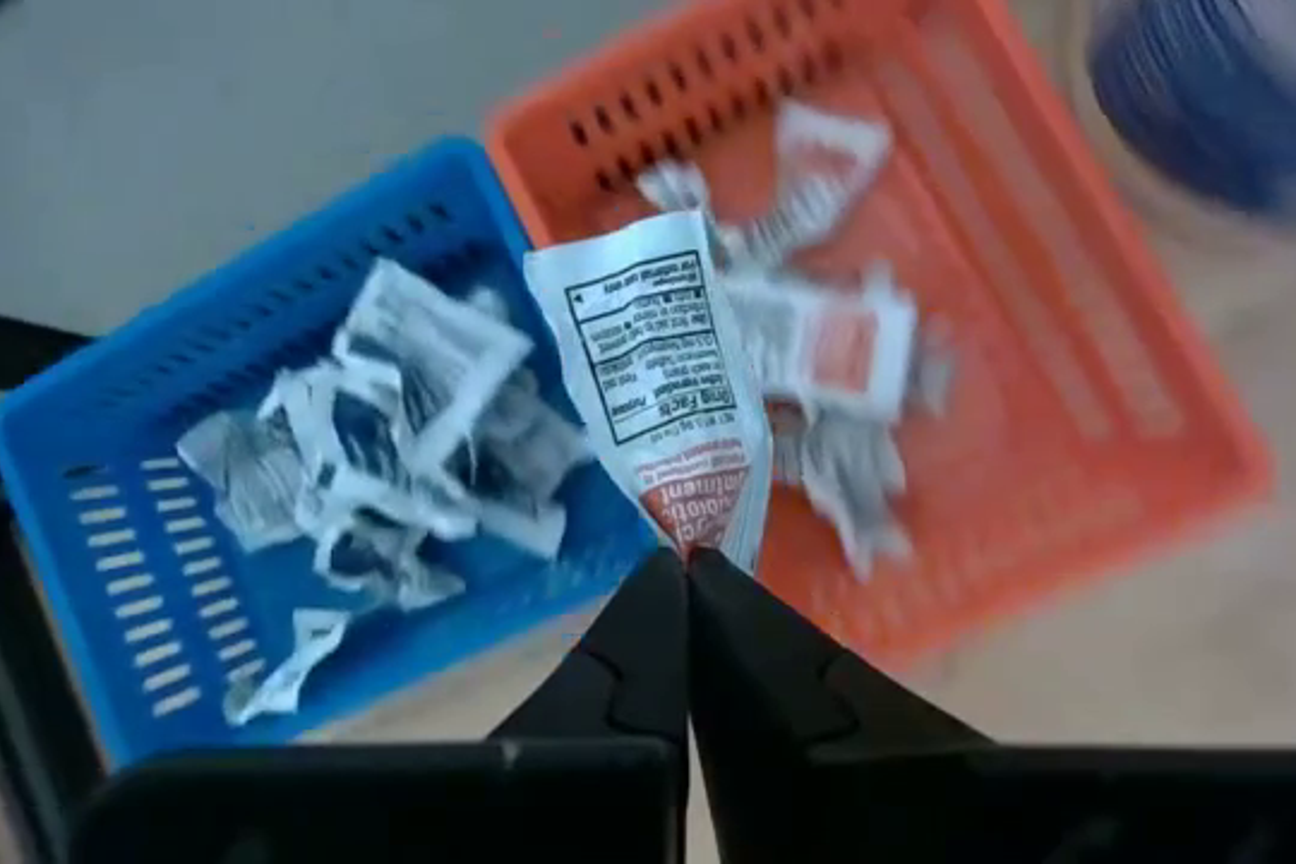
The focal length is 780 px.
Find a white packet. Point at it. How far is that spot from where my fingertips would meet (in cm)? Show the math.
Where the fingertips would meet: pixel (678, 576), depth: about 11.0 cm
White packet: pixel (625, 286), depth: about 11.3 cm
Forward = object depth - fingertip depth = 11.3 - 11.0 = 0.3 cm
Right of the fingertips: about -0.7 cm
Down from the fingertips: about -4.1 cm
Straight-line distance = sqrt(forward^2 + right^2 + down^2) = sqrt(0.3^2 + (-0.7)^2 + (-4.1)^2) = 4.2 cm
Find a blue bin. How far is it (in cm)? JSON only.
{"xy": [171, 603], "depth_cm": 21.9}
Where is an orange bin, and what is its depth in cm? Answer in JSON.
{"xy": [1093, 452], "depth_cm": 19.2}
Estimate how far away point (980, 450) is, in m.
0.206
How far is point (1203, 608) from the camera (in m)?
0.197
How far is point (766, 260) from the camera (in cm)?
20.9
